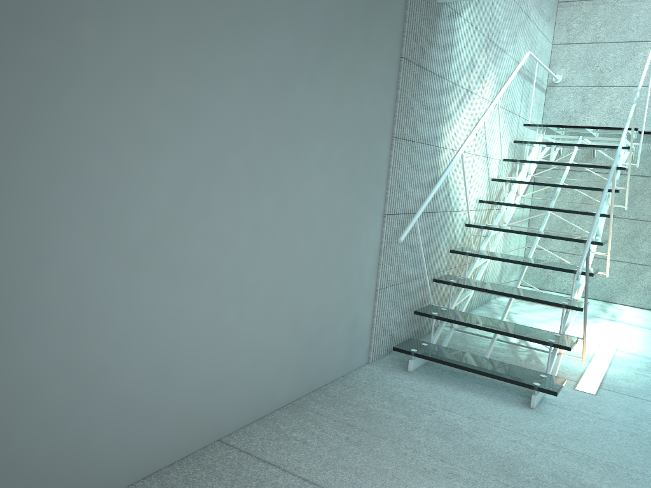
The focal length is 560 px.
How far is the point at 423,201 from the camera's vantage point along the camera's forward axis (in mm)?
3362

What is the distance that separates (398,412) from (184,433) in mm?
969

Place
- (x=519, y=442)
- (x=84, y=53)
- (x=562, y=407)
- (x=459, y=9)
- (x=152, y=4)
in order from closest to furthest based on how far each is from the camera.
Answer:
(x=84, y=53)
(x=152, y=4)
(x=519, y=442)
(x=562, y=407)
(x=459, y=9)

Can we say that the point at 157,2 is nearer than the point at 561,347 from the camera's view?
Yes

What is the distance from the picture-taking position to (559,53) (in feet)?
18.1

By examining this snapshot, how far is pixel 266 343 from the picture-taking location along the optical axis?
224cm

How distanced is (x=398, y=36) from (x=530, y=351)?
82.2 inches

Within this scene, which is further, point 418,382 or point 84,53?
point 418,382

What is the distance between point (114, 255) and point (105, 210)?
0.14 meters

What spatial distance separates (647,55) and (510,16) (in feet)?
5.60

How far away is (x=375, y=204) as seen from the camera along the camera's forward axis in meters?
2.86

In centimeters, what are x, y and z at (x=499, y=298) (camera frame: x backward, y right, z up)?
(-506, 156, -66)

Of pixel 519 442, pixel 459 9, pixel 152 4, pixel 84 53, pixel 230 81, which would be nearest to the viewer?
pixel 84 53

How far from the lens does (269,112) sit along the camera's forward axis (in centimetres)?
206

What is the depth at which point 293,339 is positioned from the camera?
240 centimetres

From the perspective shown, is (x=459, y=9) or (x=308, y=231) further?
(x=459, y=9)

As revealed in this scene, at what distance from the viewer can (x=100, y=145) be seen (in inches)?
58.7

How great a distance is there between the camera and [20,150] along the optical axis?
1.32m

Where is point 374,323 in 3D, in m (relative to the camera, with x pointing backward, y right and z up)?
(-3.01, 0.26, -0.53)

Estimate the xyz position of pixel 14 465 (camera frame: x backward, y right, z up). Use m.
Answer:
(-1.41, -0.78, -0.60)

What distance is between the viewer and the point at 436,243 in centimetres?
362

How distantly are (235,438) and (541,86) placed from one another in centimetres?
462

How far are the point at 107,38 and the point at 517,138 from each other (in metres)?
4.12
